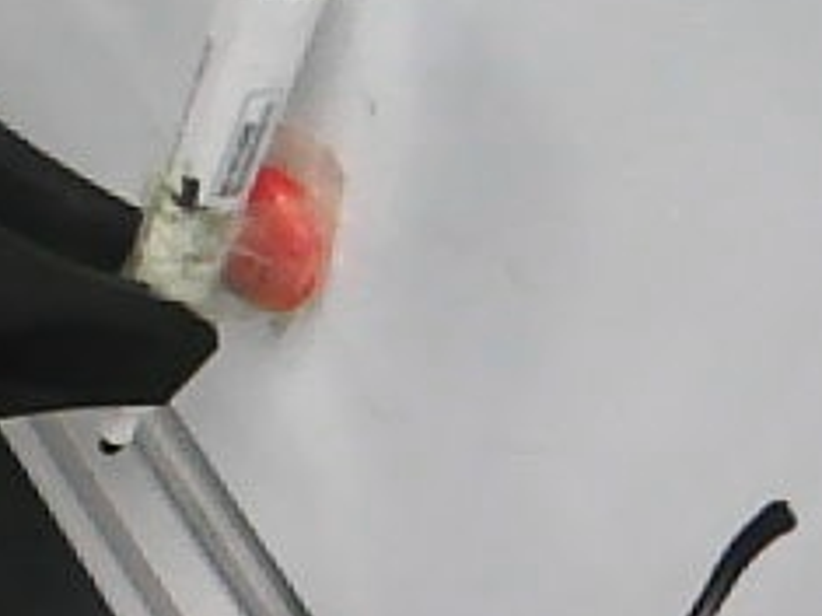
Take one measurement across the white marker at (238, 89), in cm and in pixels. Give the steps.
True span ≈ 1.4 cm
Edge pixels: (197, 76), (283, 105)
Span in pixels = √((283 − 197)² + (105 − 76)²) = 91 px
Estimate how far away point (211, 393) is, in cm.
36.3
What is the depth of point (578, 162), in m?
0.227
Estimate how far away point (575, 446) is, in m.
0.253
